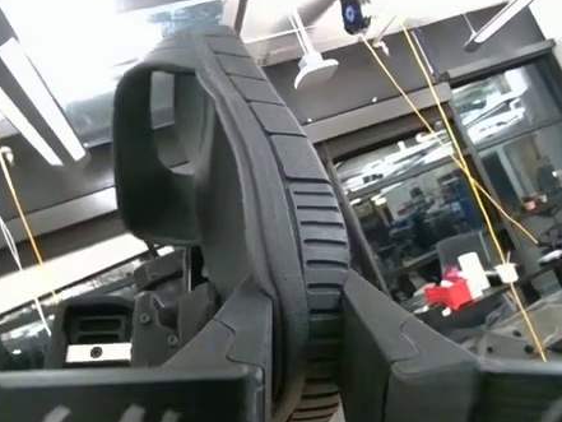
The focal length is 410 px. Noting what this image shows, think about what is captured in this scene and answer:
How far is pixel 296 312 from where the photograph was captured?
87 mm

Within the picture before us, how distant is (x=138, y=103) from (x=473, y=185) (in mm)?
4710

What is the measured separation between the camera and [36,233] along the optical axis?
3.320 m

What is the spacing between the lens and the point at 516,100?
188.81 inches

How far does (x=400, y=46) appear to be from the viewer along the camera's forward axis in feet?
14.958

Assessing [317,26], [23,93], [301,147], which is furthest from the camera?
[317,26]

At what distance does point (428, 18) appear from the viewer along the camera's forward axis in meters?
4.545

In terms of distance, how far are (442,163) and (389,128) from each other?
0.695 m

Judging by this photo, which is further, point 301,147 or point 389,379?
point 301,147

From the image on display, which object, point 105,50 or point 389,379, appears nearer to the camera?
point 389,379

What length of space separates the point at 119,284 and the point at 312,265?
12.074ft

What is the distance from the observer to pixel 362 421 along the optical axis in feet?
0.243

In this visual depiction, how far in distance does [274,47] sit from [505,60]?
271.6 centimetres

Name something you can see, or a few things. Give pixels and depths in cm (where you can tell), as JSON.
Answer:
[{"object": "ribbed sole", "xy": [303, 319], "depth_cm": 8.7}, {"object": "strap", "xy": [161, 137]}]

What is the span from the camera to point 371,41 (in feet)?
14.615

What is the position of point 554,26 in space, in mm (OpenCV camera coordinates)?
(3102, -2096, 4783)

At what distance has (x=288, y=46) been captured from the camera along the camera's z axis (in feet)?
13.462

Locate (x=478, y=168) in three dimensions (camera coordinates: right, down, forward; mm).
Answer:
(2114, -450, 4503)
